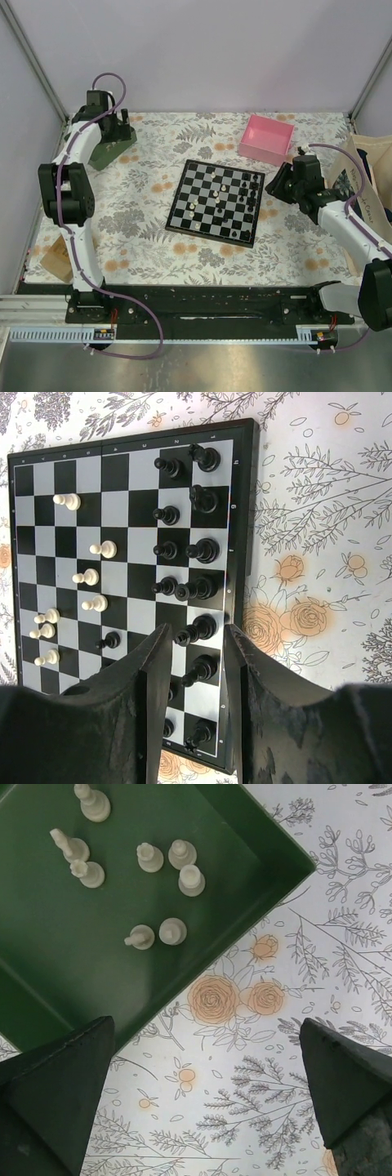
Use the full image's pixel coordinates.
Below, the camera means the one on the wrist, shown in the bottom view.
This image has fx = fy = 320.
<question>Quick one: lateral offset from the jaws to the green tray located at x=29, y=964 in inches? Roughly is fine.</question>
<answer>left 5</answer>
<question>How far should I advance the hand so its fingertips are level with the green tray located at x=29, y=964 in inches? Roughly is fine.</question>
<answer>3</answer>
